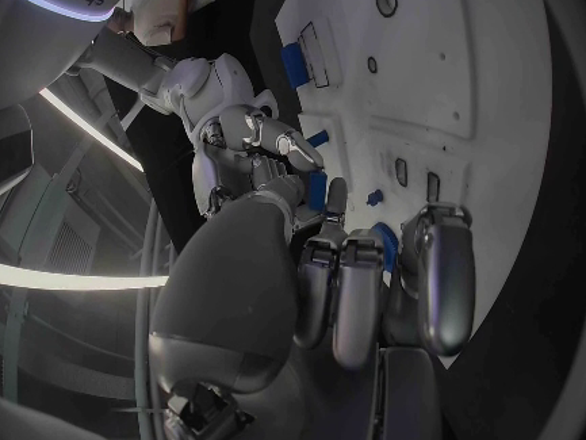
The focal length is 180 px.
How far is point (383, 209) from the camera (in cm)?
21.7
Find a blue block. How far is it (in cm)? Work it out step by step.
Position in the image: (293, 60)
Edges: (288, 45), (301, 84)
Span in the image = sqrt((301 - 288)^2 + (84 - 45)^2) = 41 px
Real span: about 5.5 cm
Distance = focal length * real span / span in the image = 180 * 5.5 / 41 = 24.1 cm
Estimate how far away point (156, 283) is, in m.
1.701
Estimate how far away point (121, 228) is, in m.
2.162
